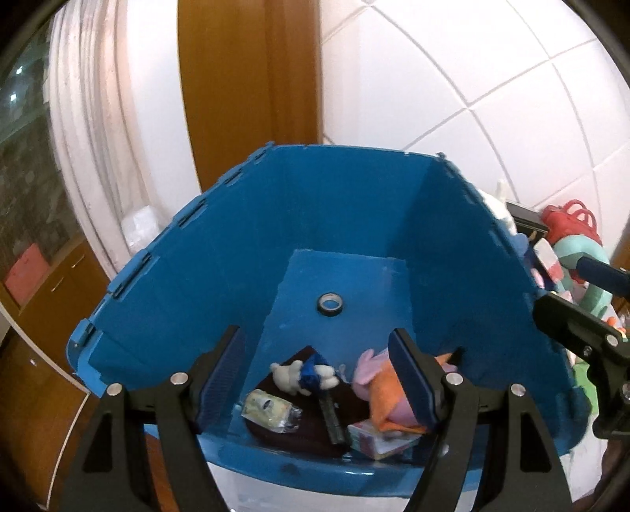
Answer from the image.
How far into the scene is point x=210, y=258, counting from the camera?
about 0.310 m
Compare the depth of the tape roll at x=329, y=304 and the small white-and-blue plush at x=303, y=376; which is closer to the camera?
the small white-and-blue plush
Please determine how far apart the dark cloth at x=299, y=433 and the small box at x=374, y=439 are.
about 0.122 m
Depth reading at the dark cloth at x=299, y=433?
about 0.303 m
